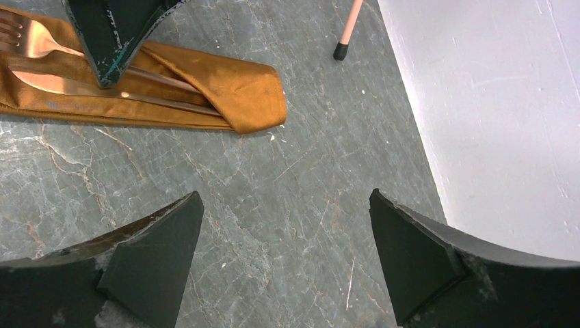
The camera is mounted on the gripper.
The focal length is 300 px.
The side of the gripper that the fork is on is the left.
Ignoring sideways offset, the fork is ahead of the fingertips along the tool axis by 12.8 cm.
